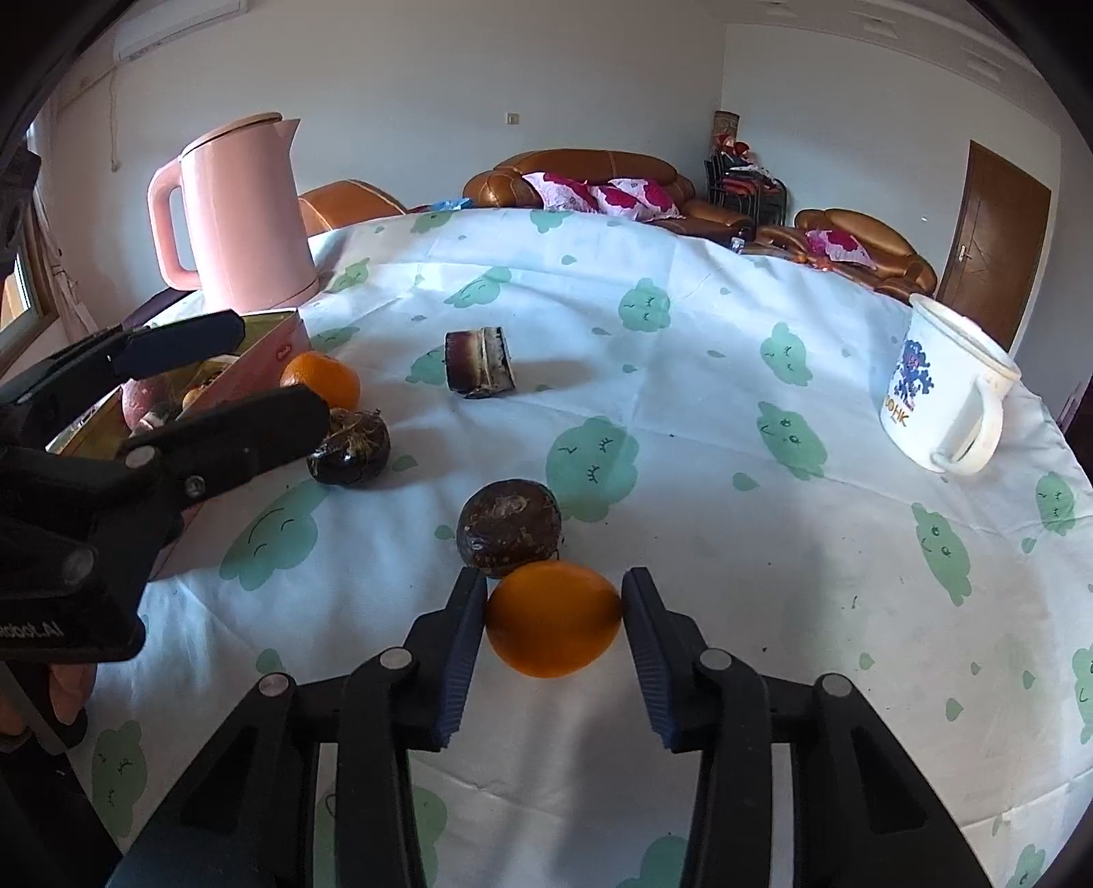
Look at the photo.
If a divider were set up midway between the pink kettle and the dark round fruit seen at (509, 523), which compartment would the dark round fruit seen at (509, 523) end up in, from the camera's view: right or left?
right
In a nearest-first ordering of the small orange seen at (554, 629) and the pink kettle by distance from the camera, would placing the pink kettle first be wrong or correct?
wrong
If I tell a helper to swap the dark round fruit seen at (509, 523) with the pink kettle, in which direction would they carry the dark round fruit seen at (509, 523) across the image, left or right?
left
